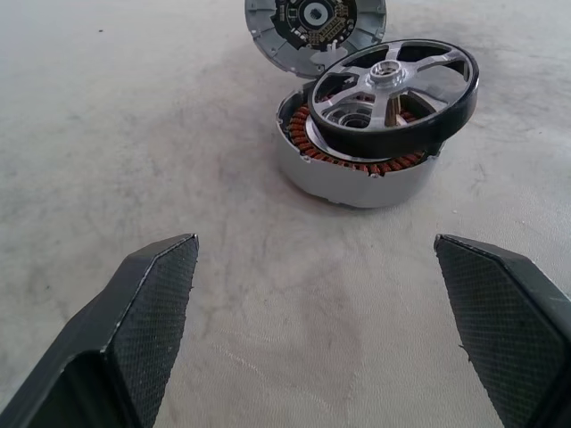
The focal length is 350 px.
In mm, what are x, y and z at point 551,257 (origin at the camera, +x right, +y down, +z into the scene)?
(128, 20, 166)

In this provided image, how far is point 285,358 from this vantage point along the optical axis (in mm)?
133

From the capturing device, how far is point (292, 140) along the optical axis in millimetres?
179

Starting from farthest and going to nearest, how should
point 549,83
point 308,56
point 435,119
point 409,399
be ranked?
point 549,83 → point 308,56 → point 435,119 → point 409,399

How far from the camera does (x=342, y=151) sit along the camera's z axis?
0.543 feet

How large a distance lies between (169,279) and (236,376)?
0.064m

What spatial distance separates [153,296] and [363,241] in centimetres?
11.6

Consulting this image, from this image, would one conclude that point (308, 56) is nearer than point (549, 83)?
Yes

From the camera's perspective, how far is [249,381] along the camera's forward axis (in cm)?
12.8

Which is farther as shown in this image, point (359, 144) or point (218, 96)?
point (218, 96)

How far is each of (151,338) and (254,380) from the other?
0.224 ft

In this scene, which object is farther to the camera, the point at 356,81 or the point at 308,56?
the point at 308,56

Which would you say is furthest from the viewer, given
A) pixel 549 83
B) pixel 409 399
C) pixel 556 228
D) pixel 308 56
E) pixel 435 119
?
pixel 549 83

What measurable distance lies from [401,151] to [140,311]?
0.129 metres

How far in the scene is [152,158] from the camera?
0.204m

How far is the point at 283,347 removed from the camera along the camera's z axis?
0.136 m

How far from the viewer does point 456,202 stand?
18.7cm

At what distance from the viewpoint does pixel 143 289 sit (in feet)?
0.228

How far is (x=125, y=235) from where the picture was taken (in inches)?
6.65

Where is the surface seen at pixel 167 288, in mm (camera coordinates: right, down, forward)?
(-27, 17, 82)

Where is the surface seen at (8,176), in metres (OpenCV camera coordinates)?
(-0.153, -0.022, 0.193)

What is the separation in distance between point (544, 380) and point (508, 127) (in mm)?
218

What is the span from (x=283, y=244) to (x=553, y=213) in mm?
145
